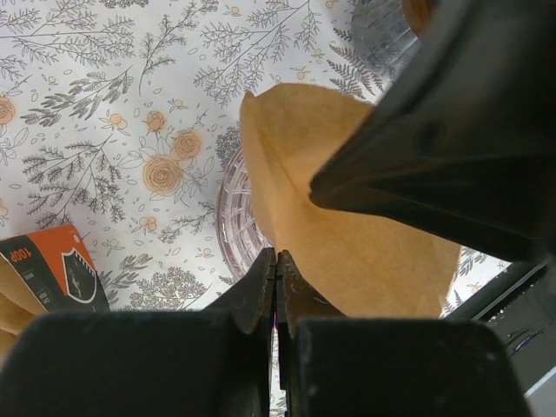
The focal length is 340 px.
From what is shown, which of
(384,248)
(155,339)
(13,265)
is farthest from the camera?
(13,265)

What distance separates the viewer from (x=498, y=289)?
17.70 inches

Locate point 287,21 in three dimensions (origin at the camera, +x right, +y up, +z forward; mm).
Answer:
(9, 210, 371)

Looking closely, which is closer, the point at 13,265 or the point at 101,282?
the point at 13,265

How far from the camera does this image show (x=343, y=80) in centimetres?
38.7

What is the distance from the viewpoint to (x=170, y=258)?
1.175 ft

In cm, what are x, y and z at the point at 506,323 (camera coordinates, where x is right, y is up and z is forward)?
(30.5, -15.0, 44.9)

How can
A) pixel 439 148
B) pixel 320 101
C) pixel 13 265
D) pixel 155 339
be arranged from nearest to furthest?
pixel 155 339
pixel 439 148
pixel 320 101
pixel 13 265

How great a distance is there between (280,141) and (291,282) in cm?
6.4

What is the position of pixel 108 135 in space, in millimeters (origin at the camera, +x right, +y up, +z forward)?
(-173, 77, 340)

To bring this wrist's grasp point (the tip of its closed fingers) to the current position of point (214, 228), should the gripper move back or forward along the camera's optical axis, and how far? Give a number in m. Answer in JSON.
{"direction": "forward", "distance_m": 0.216}

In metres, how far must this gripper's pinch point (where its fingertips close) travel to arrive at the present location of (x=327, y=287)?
0.029

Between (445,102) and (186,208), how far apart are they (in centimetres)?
32.2

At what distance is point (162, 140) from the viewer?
35.0cm

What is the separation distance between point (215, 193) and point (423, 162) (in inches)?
12.10

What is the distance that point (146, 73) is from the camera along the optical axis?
344 millimetres

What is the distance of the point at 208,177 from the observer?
1.188 feet

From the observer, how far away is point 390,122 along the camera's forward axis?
86 millimetres

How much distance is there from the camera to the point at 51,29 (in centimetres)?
32.5

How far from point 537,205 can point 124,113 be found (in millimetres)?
355

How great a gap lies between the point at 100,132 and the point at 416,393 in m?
0.376

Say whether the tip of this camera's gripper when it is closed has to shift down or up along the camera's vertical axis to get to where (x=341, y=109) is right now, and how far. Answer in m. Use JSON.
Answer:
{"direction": "up", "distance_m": 0.059}

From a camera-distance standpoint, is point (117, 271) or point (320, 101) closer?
point (320, 101)

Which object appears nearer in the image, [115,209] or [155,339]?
[155,339]

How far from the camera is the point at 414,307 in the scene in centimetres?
15.2

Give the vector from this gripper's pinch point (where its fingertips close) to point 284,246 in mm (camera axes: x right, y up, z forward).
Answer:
(4, 4, 3)
